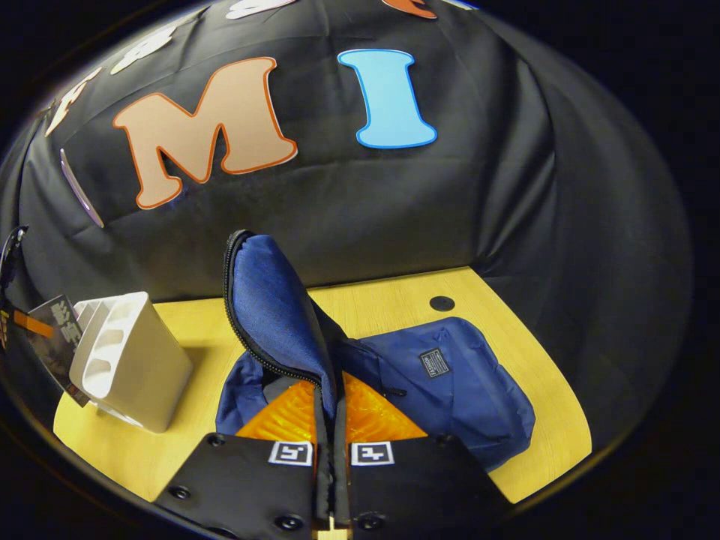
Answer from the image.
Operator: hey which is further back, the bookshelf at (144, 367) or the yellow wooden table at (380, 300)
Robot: the yellow wooden table
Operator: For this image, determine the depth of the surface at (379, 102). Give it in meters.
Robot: ~0.325 meters
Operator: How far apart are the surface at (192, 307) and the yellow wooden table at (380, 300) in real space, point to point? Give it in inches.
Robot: ~19.3 inches
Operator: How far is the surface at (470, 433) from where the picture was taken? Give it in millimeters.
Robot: ~188 millimeters
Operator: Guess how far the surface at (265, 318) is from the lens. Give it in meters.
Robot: ~0.107 meters
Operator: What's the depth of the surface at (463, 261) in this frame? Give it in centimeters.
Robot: ~56.7 centimeters
